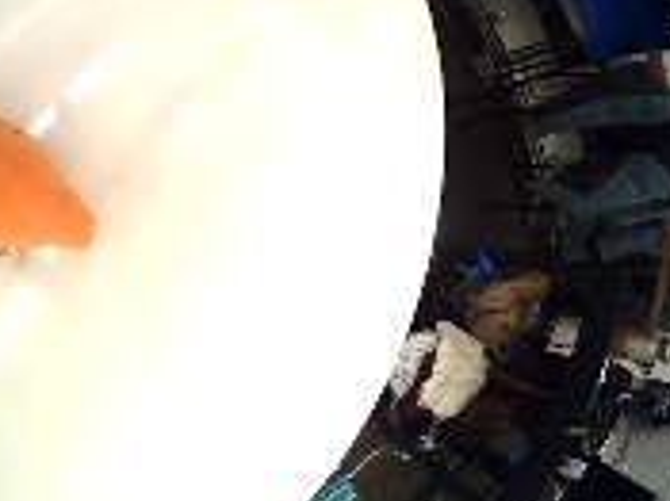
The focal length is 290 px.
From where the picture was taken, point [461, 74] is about one hundred thirty-three centimetres away.
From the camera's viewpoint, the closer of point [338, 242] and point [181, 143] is point [181, 143].
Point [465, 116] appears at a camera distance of one hundred thirty-four centimetres.
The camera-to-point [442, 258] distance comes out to one hundred thirty centimetres.
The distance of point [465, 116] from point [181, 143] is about one hundred fifty-six centimetres.
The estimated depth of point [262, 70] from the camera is fourteen centimetres.
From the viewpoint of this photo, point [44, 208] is six centimetres away.
